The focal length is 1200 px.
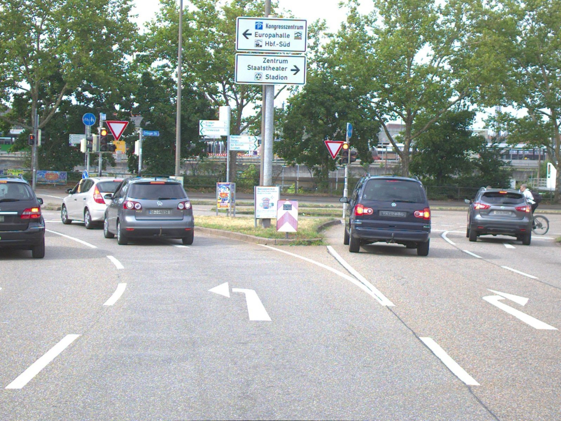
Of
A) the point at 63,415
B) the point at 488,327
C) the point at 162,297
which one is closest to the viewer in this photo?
the point at 63,415

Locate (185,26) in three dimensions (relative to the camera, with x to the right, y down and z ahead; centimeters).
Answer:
(-526, -1013, 6635)

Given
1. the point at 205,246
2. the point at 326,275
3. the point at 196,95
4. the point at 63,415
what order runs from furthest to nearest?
the point at 196,95
the point at 205,246
the point at 326,275
the point at 63,415

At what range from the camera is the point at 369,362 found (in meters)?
10.4

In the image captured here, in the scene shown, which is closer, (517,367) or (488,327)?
(517,367)

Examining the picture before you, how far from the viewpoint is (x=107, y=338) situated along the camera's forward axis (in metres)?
11.4

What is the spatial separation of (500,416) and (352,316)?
569cm

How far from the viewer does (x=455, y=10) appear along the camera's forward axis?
7351 cm

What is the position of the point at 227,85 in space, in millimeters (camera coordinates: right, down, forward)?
(-3031, -7121, 68693)

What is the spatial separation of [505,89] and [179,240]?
47.4 metres

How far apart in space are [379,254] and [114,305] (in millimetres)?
12371

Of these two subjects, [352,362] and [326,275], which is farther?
[326,275]

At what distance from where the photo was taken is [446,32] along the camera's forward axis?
7327 cm

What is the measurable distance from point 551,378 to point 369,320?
3.77m

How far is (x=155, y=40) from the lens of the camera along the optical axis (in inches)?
2594

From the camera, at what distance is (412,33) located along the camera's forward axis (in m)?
77.5

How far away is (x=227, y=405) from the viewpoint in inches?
326

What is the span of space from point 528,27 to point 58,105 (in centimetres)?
3116

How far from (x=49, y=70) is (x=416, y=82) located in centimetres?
2262

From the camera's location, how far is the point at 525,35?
7821 centimetres

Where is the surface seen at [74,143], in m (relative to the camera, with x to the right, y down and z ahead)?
(-11.51, -3.71, 66.99)

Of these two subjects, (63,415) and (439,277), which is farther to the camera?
(439,277)

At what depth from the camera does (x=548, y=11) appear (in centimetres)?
7677
